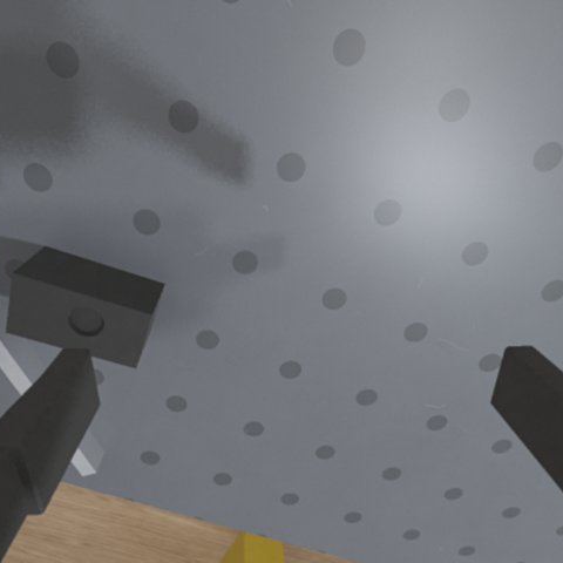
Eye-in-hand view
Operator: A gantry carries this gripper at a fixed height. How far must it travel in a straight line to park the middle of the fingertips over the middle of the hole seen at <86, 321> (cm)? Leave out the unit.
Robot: 10.0
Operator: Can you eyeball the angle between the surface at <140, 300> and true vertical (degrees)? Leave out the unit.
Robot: 0
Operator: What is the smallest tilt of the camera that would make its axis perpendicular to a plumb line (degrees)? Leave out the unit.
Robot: 63
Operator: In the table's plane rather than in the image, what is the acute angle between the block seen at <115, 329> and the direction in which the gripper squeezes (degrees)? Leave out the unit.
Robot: 21
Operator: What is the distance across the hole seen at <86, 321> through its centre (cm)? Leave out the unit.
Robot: 1.7
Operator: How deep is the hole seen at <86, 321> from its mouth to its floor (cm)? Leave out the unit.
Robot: 0.4
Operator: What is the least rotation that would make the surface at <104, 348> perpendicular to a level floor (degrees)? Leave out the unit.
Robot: 90
